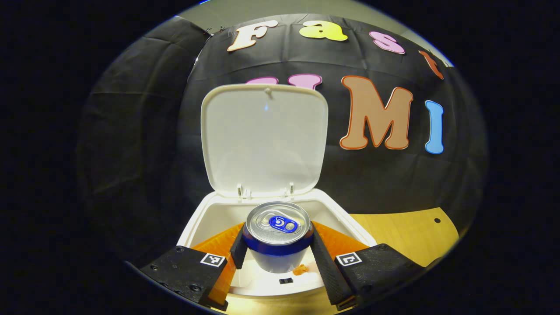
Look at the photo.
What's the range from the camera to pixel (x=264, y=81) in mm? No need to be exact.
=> 461
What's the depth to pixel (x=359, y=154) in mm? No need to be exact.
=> 437
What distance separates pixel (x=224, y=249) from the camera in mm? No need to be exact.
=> 78
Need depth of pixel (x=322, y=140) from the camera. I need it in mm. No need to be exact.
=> 206
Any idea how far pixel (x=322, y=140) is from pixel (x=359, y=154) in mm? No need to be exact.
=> 318
